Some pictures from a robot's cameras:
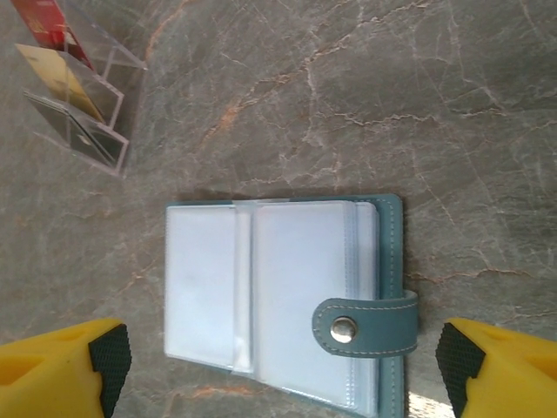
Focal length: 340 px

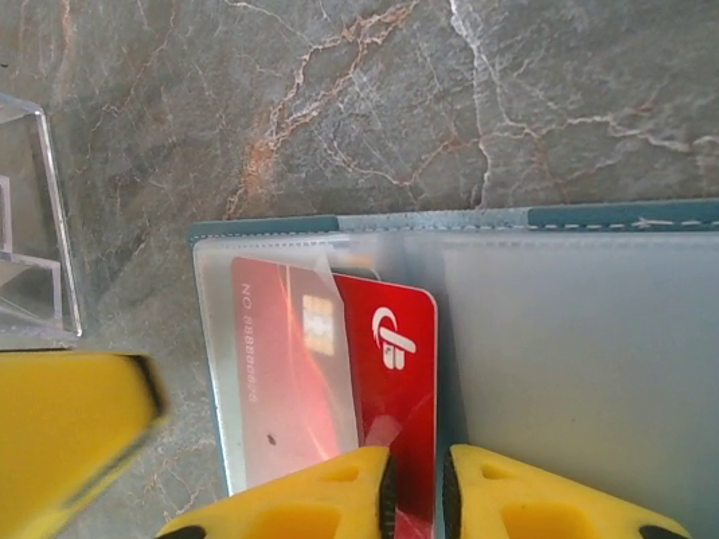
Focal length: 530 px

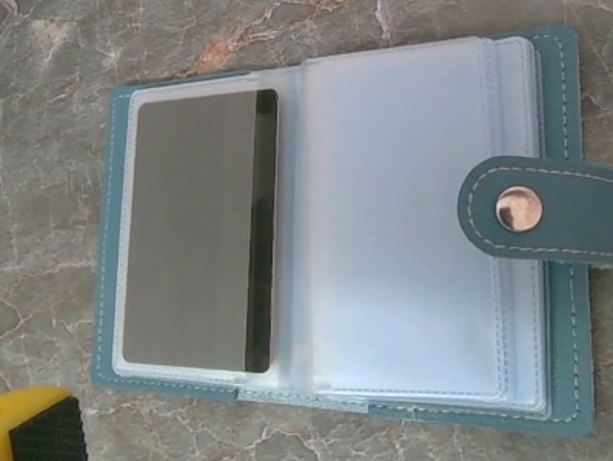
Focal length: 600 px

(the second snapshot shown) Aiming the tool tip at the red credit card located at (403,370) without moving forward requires 0.3 cm to the left and 1.9 cm up.
